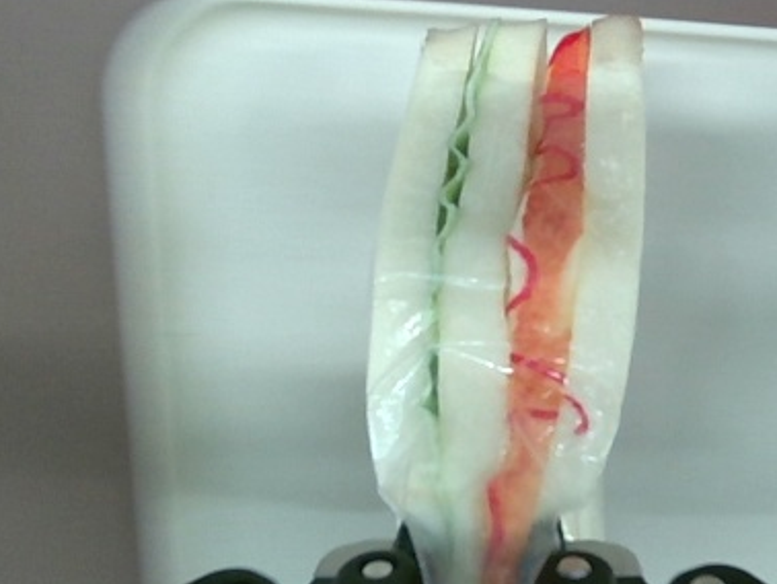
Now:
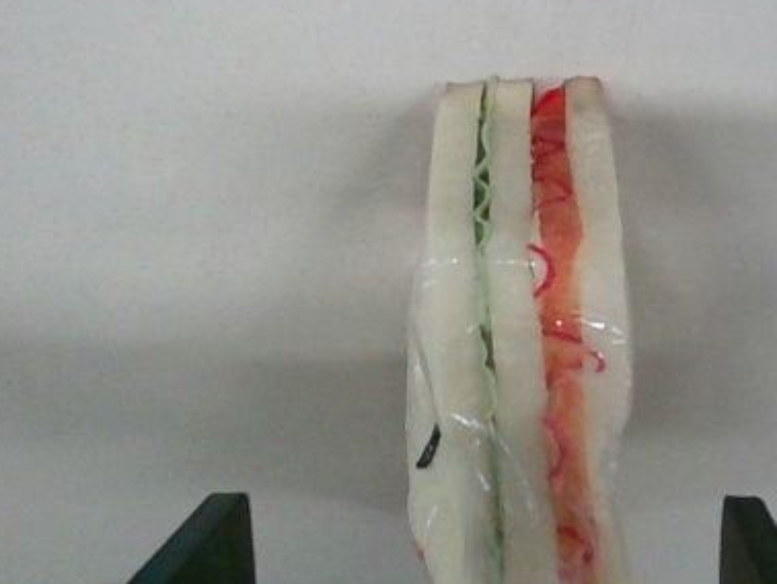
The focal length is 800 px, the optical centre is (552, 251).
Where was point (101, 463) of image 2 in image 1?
hidden
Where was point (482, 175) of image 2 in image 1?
moved
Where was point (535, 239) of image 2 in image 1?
moved
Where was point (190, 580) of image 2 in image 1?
on the gripper
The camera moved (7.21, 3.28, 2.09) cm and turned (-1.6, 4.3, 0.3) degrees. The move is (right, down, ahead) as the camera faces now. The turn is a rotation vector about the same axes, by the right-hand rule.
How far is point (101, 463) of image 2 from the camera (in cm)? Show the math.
Same point in image 1: hidden, so can't triangulate
Depth ≈ 25.0 cm
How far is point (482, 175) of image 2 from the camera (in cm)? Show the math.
Same point in image 1: it moved, so can't triangulate
Depth ≈ 18.5 cm
